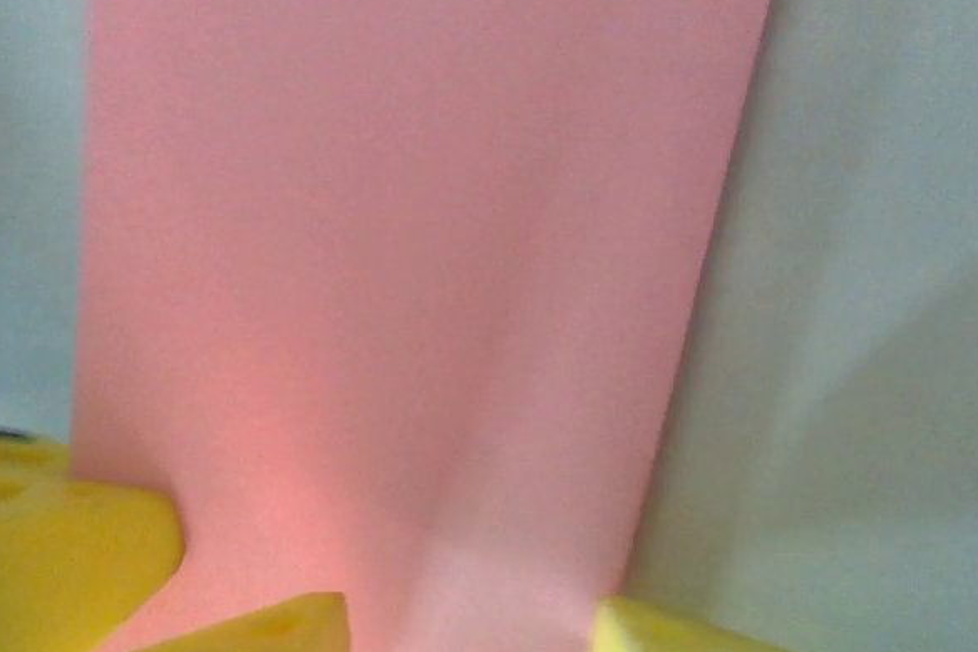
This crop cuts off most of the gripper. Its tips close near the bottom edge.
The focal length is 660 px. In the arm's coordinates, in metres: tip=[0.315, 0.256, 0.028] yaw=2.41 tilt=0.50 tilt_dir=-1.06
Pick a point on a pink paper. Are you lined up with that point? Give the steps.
Pink paper: pixel (401, 222)
Going straight down, the gripper lands at: (512, 576)
Error right in the picture ≈ -0.018 m
Error up in the picture ≈ 0.055 m
Picture right, in the arm's axes = (cos(yaw), sin(yaw)) = (cos(2.41), sin(2.41)) = (-0.744, 0.668)
Picture up, in the arm's axes = (-sin(yaw), cos(yaw)) = (-0.668, -0.744)
Move = error right * picture right + error up * picture up = -0.018 * (-0.744, 0.668) + 0.055 * (-0.668, -0.744) = (-0.023, -0.053) m
Goal = tip + move = (0.315, 0.256) + (-0.023, -0.053) = (0.292, 0.203) m
Distance to move = sqrt((-0.023)^2 + (-0.053)^2) = 0.058 m
Lined up (within 0.02 m)? 0.058 >= 0.02, so no
